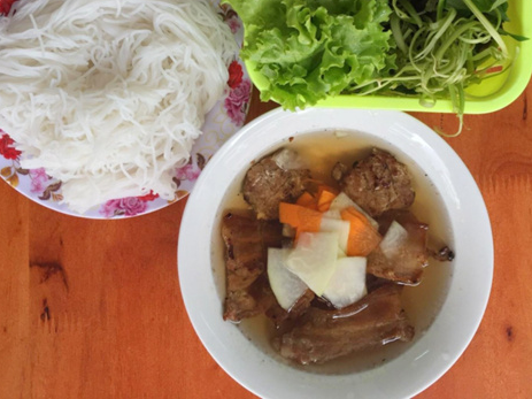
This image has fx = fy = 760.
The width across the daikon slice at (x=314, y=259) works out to 32 millimetres.
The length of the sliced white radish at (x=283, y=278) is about 35 millimetres.
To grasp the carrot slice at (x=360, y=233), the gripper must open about 16 millimetres.
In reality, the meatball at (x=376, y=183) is 49 millimetres wide.
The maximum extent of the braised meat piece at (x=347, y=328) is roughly 78 millimetres.
